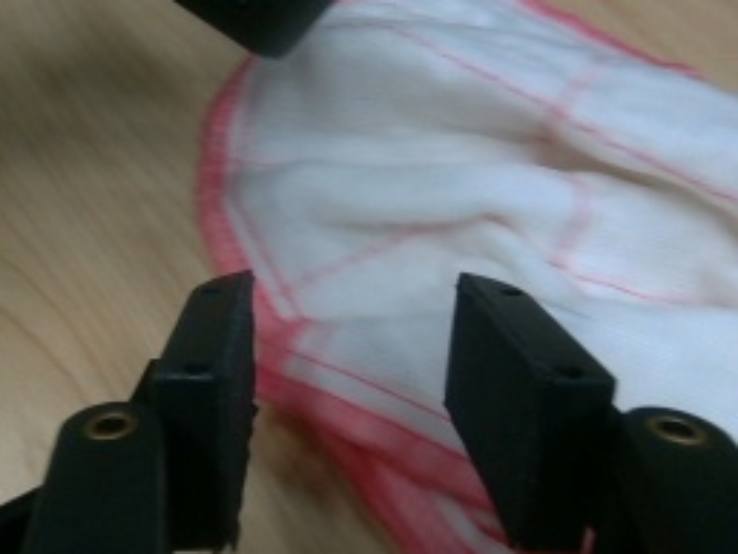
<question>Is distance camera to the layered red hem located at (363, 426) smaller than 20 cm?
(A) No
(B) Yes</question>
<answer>(B)</answer>
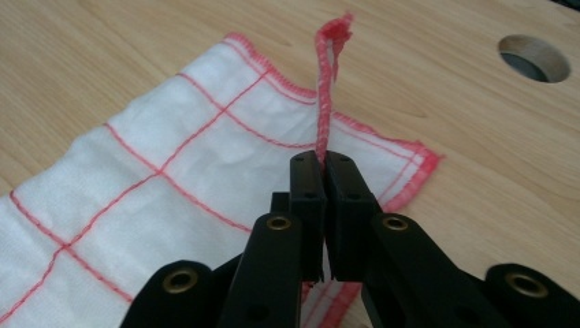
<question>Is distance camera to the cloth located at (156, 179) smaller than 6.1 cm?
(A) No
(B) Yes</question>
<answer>(A)</answer>
